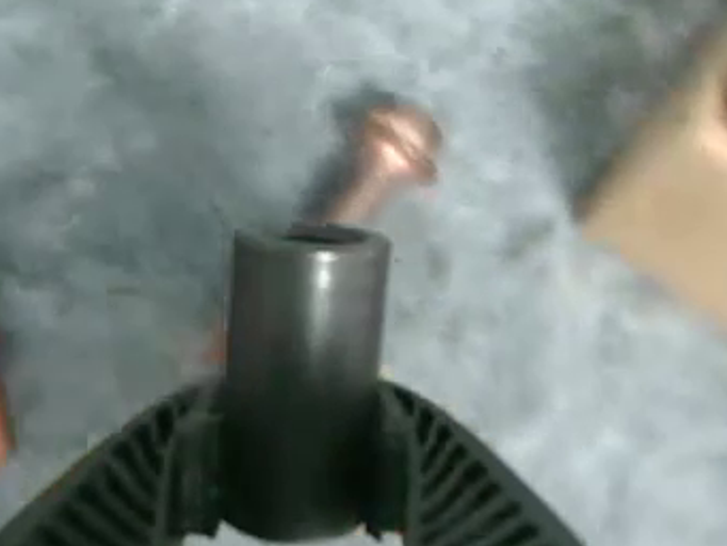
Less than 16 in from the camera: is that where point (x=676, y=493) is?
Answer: Yes.
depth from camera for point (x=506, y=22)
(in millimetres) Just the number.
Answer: 200
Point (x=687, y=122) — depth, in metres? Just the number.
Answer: 0.142
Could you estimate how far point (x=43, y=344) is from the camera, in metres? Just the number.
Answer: 0.175
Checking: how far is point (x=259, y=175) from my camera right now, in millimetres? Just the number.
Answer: 187
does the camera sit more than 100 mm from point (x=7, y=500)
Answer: Yes.
